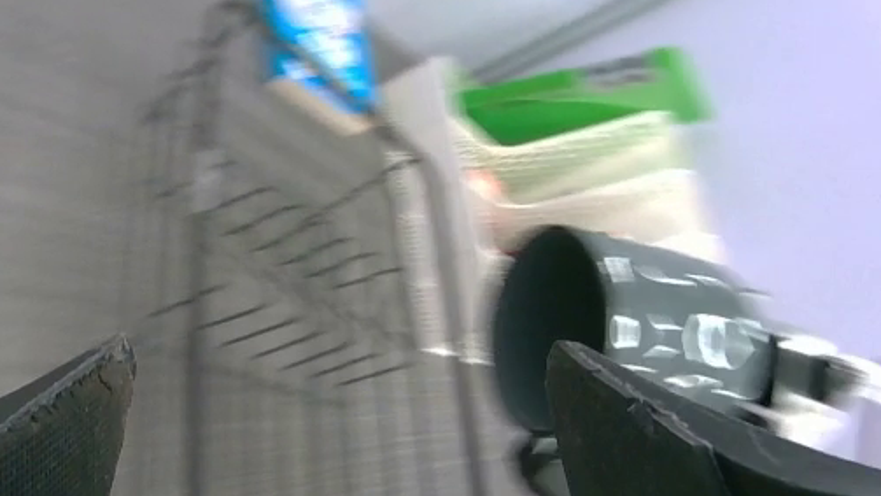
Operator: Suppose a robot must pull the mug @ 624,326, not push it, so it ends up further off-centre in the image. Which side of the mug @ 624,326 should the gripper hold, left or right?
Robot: right
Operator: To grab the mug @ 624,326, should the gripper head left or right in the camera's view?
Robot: right
